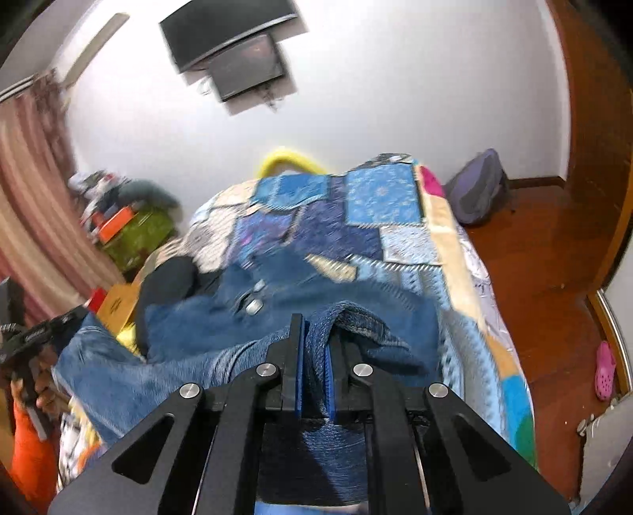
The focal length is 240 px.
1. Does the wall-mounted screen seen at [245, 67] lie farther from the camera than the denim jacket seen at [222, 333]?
yep
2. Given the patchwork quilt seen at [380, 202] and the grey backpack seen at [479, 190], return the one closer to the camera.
the patchwork quilt
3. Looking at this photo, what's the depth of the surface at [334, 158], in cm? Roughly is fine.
131 centimeters
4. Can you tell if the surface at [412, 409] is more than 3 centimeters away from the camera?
yep
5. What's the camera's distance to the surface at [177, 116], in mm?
1143 millimeters
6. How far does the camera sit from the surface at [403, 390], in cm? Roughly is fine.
7 centimeters
